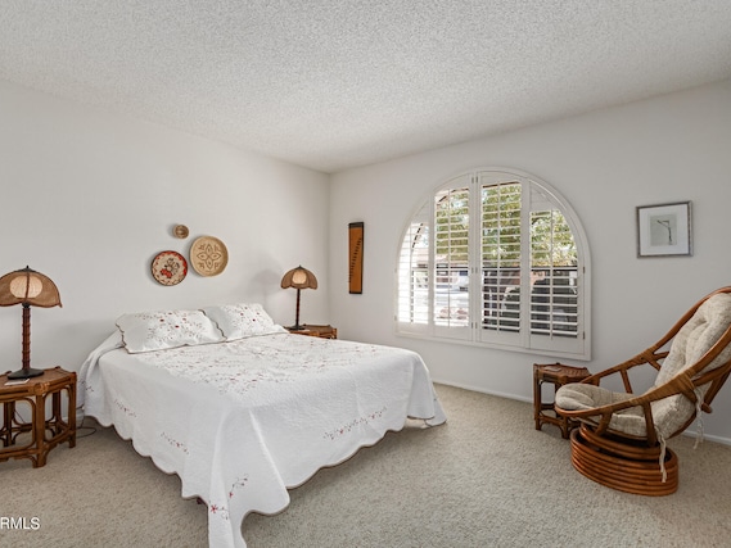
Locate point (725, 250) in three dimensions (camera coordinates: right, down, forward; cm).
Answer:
(257, -17, 297)

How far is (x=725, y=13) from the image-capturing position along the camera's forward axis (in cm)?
223

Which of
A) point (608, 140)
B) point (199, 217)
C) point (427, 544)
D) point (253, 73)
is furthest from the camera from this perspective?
point (199, 217)

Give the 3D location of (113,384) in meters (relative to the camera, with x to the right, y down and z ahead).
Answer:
(-1.76, 0.77, 2.84)

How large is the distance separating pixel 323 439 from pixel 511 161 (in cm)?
307

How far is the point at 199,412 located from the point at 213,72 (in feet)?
7.33

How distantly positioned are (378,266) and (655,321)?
2782 mm

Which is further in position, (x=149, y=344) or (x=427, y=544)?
(x=149, y=344)

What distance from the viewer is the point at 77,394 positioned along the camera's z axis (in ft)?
10.4

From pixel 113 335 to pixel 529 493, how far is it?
3.20m

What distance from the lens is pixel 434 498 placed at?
7.29 feet

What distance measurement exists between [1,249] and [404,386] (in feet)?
10.0

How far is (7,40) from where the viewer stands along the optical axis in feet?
8.00

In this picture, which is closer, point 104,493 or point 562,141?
point 104,493

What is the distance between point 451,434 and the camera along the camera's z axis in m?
3.09

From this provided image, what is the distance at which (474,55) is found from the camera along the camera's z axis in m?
2.62

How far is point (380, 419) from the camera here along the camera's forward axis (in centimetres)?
278

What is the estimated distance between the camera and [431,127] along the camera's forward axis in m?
3.87

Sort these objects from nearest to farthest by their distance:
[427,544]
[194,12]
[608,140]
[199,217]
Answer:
[427,544] < [194,12] < [608,140] < [199,217]

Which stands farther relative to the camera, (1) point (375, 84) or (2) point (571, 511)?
(1) point (375, 84)

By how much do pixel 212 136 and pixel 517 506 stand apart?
397 centimetres

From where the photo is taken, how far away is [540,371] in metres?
3.18

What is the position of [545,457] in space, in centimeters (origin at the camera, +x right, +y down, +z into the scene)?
(117, 120, 269)
